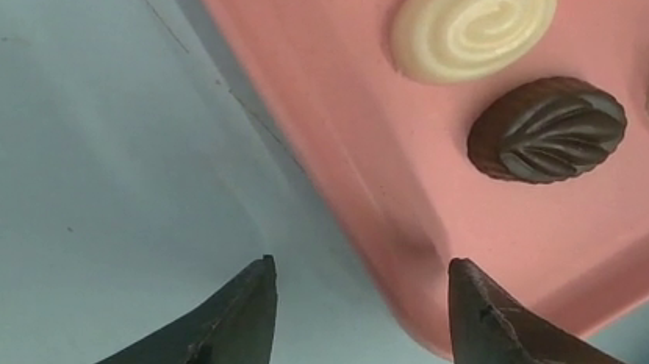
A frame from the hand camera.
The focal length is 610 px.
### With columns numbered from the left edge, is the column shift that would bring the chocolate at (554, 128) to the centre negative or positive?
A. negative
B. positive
A. negative

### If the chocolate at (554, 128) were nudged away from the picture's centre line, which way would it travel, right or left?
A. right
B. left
A. right

